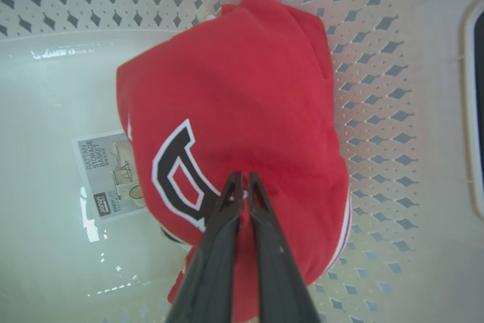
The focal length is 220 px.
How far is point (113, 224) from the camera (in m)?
0.161
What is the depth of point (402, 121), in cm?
11.3
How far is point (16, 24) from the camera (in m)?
0.116
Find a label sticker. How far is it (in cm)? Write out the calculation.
Location: (105, 175)
Edges: (98, 135), (117, 216)
Size in the image = √((117 - 98)² + (216 - 135)²) = 83 px
Real size ≈ 6.1 cm
Depth = focal length × real size / size in the image = 220 × 6.1 / 83 = 16.2 cm
